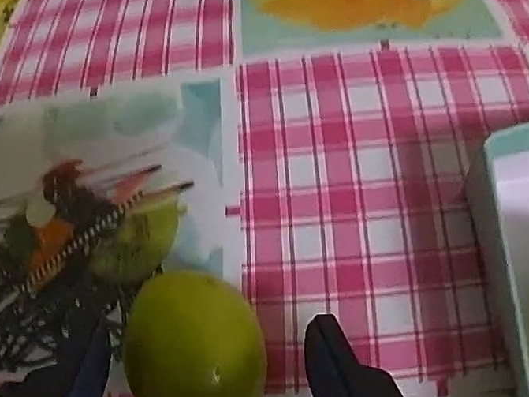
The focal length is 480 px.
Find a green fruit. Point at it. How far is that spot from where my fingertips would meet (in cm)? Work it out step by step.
Where the fingertips would meet: pixel (206, 335), depth ≈ 12.9 cm
Green fruit: pixel (195, 366), depth ≈ 11.4 cm
Ahead = object depth − fingertip depth = 11.4 − 12.9 = -1.5 cm
Right of the fingertips ≈ -0.3 cm
Down from the fingertips ≈ 0.4 cm
Total distance = √(ahead² + right² + down²) = √((-1.5)² + (-0.3)² + 0.4²) = 1.6 cm
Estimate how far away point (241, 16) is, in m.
0.202
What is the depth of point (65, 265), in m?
0.172
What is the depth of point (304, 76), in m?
0.180
